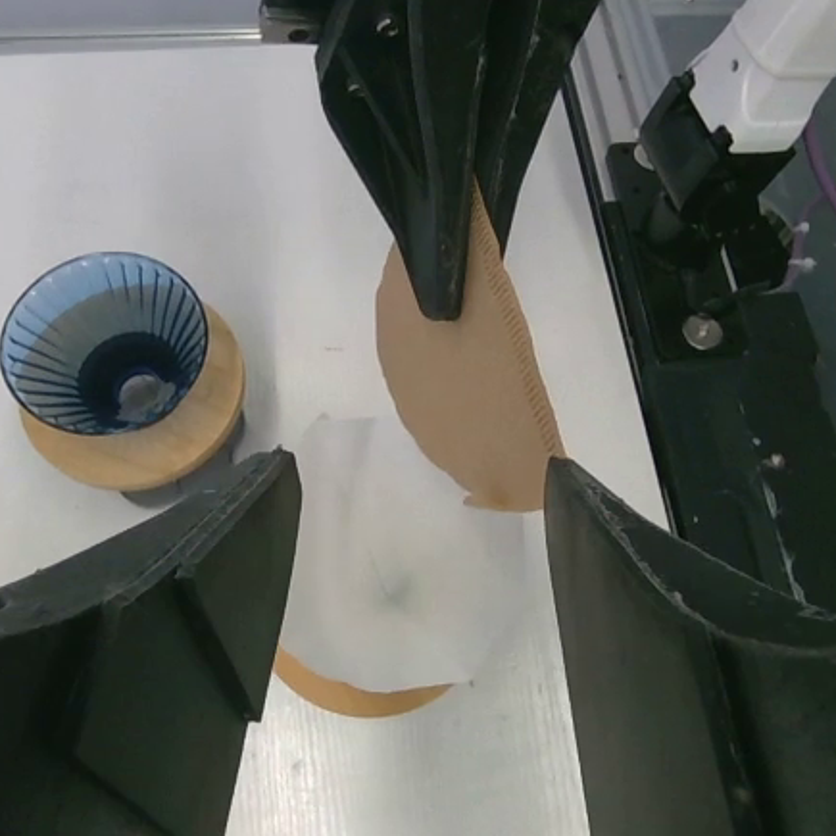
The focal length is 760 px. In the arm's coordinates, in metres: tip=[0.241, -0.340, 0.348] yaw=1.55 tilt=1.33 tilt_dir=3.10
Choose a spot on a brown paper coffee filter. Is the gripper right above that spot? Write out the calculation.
Brown paper coffee filter: at (466, 385)
Spot straight below the gripper: (398, 643)
Gap right in the image ≈ 0.014 m
Gap up in the image ≈ 0.044 m
Image right, in the arm's axes = (cos(yaw), sin(yaw)) = (cos(1.55), sin(1.55)) = (0.021, 1.000)
Image up, in the arm's axes = (-sin(yaw), cos(yaw)) = (-1.000, 0.021)
Move = gap right × image right + gap up × image up = 0.014 × (0.021, 1.000) + 0.044 × (-1.000, 0.021) = (-0.044, 0.015) m
Goal = tip + move = (0.241, -0.340) + (-0.044, 0.015) = (0.197, -0.325) m
Length of the move = √((-0.044)² + 0.015²) = 0.046 m
Lined up (within 0.02 m)? 0.046 ≥ 0.02, so no
